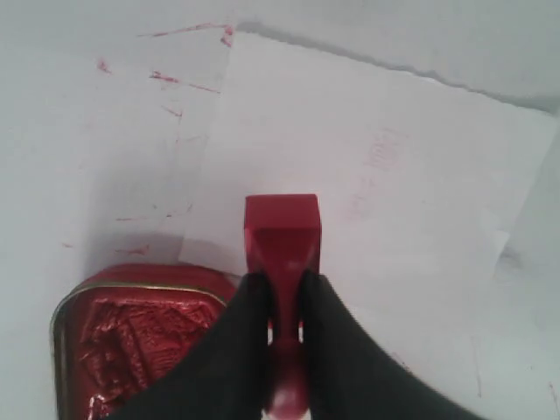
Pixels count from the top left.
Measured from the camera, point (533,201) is 0.200 m away.
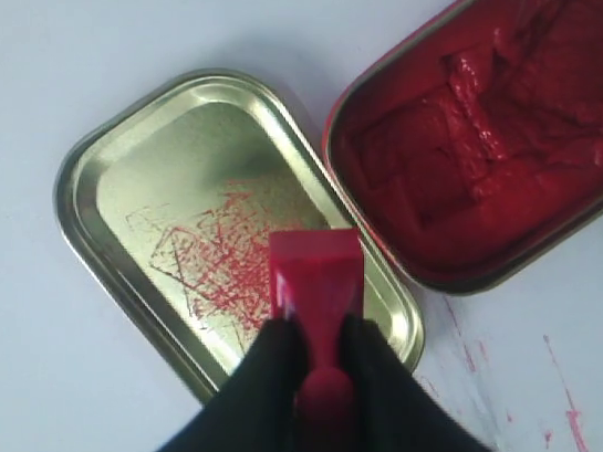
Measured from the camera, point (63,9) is 0.180 m away.
